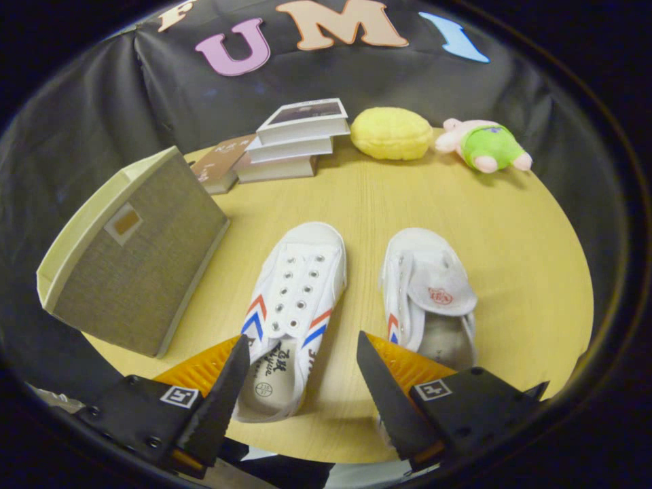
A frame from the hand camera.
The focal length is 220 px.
Depth reading at the spot at (206, 339)? [centimetres] Answer in JSON. Answer: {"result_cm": 21.4}
Please identify which of the spot at (312, 204) and the spot at (210, 275) is nearest the camera. Answer in JSON. Answer: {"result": "spot at (210, 275)"}
What's the camera's distance to the spot at (199, 108)? [centimetres] Answer in JSON. Answer: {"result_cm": 64.7}
Let me know the depth of the spot at (291, 114). [centimetres] Answer in JSON. Answer: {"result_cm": 40.7}
